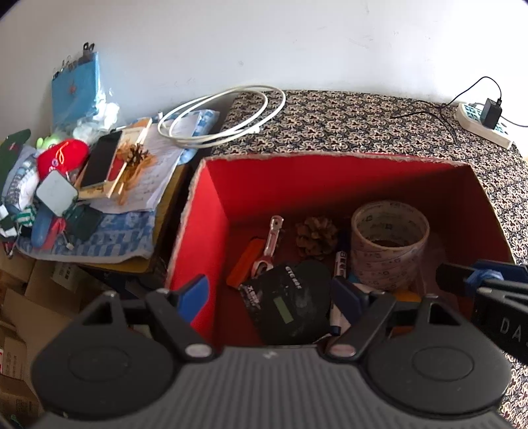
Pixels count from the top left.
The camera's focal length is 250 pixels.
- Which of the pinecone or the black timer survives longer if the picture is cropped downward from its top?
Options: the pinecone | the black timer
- the black timer
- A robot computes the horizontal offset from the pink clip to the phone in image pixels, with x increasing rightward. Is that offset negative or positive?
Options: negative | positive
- negative
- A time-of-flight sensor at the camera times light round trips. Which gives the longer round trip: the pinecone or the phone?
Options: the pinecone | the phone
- the phone
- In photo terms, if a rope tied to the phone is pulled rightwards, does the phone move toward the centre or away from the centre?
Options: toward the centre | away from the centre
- toward the centre
